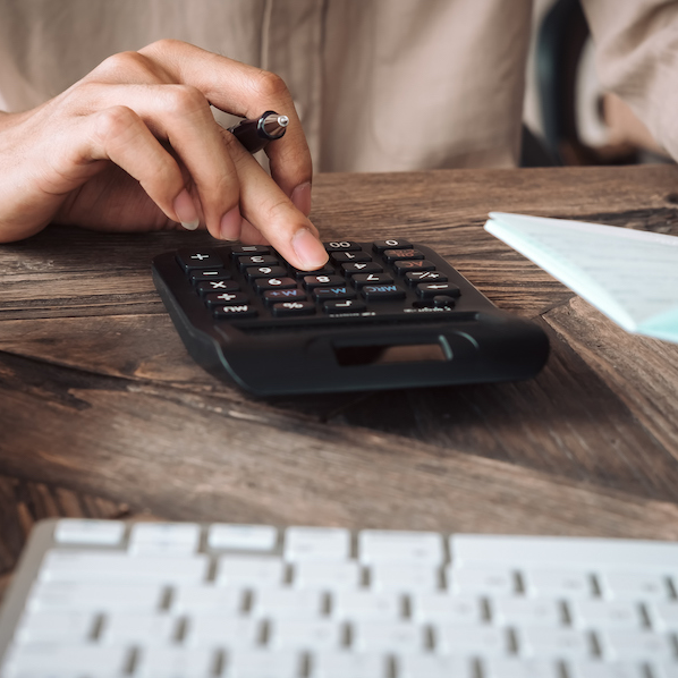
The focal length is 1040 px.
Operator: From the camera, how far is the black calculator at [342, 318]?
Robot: The depth is 34.5 centimeters.
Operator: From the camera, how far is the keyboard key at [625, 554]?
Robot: The depth is 26.6 centimeters.
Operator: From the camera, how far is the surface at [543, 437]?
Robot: The depth is 32.6 centimeters.
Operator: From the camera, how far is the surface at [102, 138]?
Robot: The depth is 39.9 centimeters.
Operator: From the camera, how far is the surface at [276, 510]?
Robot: The depth is 28.8 centimeters.
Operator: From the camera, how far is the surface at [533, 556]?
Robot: The depth is 26.3 centimeters.
